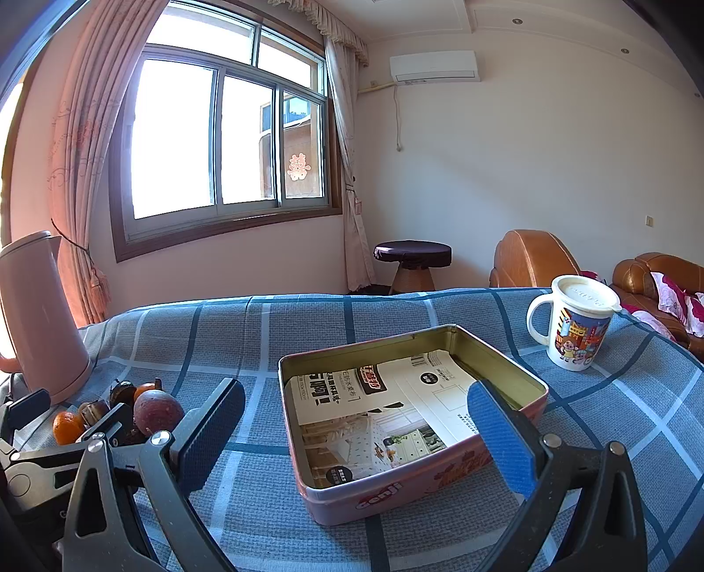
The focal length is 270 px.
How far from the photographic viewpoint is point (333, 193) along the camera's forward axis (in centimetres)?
217.0

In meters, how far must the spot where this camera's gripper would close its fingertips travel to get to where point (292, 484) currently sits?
0.111

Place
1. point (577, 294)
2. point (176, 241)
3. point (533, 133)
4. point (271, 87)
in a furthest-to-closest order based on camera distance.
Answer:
point (533, 133) → point (271, 87) → point (176, 241) → point (577, 294)

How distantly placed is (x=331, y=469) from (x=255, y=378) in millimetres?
146

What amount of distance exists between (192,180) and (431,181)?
189.7 cm

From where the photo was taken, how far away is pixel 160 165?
90.9cm

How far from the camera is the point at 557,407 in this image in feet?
0.665

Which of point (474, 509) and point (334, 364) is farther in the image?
point (334, 364)

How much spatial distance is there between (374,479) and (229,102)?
180.9 cm

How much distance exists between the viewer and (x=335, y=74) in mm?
1621

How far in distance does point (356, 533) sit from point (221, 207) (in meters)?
1.510

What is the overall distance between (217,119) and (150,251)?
0.805 m

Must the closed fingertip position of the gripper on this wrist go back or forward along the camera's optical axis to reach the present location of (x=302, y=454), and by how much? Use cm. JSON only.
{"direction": "forward", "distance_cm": 5.3}

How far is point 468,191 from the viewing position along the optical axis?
6.727 ft

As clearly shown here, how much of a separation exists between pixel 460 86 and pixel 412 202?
1.261 meters

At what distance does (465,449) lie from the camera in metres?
0.139

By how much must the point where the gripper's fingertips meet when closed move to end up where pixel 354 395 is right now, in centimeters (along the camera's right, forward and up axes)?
(-0.1, 12.5, -5.4)

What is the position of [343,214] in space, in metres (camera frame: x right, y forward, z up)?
(-0.100, 2.292, 0.783)

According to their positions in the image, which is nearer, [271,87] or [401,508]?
[401,508]

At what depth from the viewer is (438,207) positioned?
221.6 cm

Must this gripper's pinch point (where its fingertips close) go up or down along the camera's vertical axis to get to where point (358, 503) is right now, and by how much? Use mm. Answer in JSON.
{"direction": "down", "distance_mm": 78}

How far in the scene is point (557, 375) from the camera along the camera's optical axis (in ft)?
0.825

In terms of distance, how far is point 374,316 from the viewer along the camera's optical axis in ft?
1.083

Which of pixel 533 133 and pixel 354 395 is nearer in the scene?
pixel 354 395

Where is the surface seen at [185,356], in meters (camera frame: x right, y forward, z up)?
(-0.217, 0.292, -0.068)

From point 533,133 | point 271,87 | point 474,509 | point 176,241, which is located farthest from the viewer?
point 533,133

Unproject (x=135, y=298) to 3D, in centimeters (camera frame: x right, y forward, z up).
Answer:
(-92.2, 86.3, 1.8)
